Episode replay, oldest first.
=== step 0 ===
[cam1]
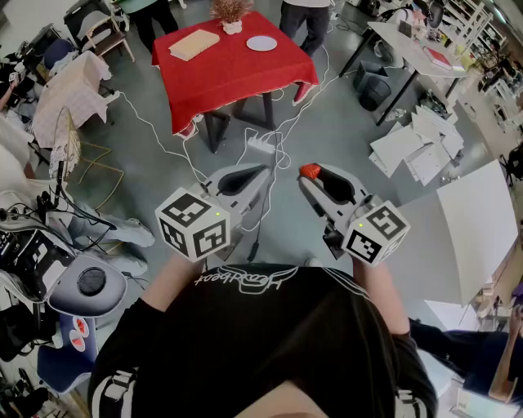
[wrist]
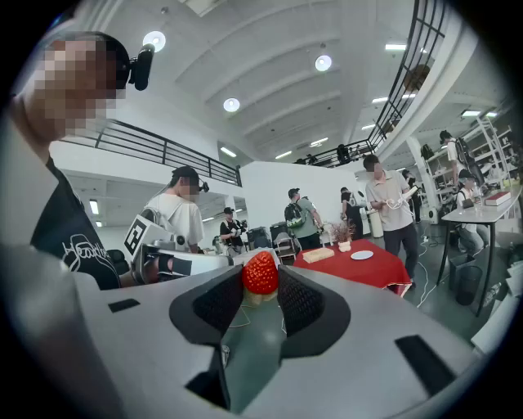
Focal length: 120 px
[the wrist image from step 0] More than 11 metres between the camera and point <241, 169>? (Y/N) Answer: N.
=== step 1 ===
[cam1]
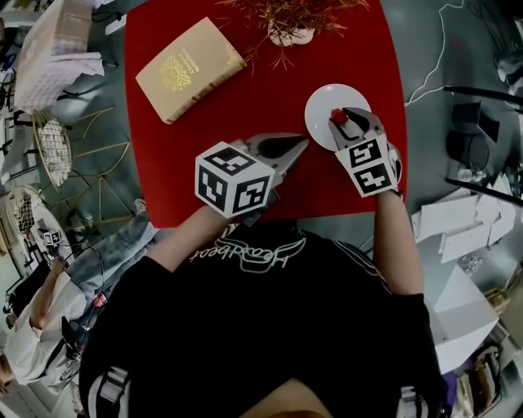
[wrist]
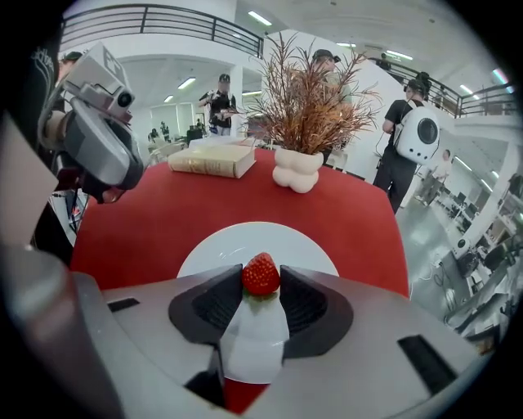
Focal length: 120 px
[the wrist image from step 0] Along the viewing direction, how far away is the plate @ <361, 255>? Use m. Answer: About 0.7 metres.
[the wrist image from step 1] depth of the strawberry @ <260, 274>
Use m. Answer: About 0.1 metres.
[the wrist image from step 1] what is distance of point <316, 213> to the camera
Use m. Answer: About 0.2 metres.
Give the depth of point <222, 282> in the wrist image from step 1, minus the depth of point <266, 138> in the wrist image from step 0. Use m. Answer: -5.8 metres.
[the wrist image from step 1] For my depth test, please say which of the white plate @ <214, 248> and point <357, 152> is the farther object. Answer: Point <357, 152>.
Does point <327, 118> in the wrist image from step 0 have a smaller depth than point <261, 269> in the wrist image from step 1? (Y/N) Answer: N.
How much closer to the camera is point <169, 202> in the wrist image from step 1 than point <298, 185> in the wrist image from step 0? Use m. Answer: 3.7 metres.
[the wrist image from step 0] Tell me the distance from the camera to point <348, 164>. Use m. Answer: About 4.2 metres.
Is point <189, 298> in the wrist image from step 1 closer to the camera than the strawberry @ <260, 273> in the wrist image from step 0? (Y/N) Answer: Y.
